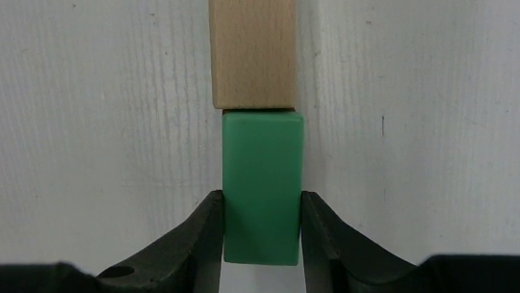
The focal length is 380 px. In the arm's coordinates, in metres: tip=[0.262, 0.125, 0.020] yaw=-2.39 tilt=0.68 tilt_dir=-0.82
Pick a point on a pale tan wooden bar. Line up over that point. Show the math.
Pale tan wooden bar: at (252, 16)
Going straight down, the gripper lands at: (265, 189)
Gap right in the image: about -0.004 m
Gap up in the image: about 0.064 m
Image right, in the arm's axes = (cos(yaw), sin(yaw)) = (cos(-2.39), sin(-2.39)) = (-0.731, -0.683)
Image up, in the arm's axes = (-sin(yaw), cos(yaw)) = (0.683, -0.731)
Move = gap right * image right + gap up * image up = -0.004 * (-0.731, -0.683) + 0.064 * (0.683, -0.731) = (0.047, -0.044) m
Target = tip + move = (0.262, 0.125) + (0.047, -0.044) = (0.309, 0.081) m
Length of the move = sqrt(0.047^2 + (-0.044)^2) = 0.064 m
Lined up already (within 0.02 m)? 0.064 >= 0.02, so no
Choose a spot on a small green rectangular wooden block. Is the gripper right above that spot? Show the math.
Small green rectangular wooden block: at (261, 181)
Going straight down, the gripper lands at: (265, 189)
Gap right in the image: about -0.002 m
Gap up in the image: about 0.006 m
Image right, in the arm's axes = (cos(yaw), sin(yaw)) = (cos(-2.39), sin(-2.39)) = (-0.731, -0.683)
Image up, in the arm's axes = (-sin(yaw), cos(yaw)) = (0.683, -0.731)
Move = gap right * image right + gap up * image up = -0.002 * (-0.731, -0.683) + 0.006 * (0.683, -0.731) = (0.006, -0.003) m
Target = tip + move = (0.262, 0.125) + (0.006, -0.003) = (0.268, 0.122) m
Length of the move = sqrt(0.006^2 + (-0.003)^2) = 0.007 m
Lined up (within 0.02 m)? 0.007 < 0.02, so yes
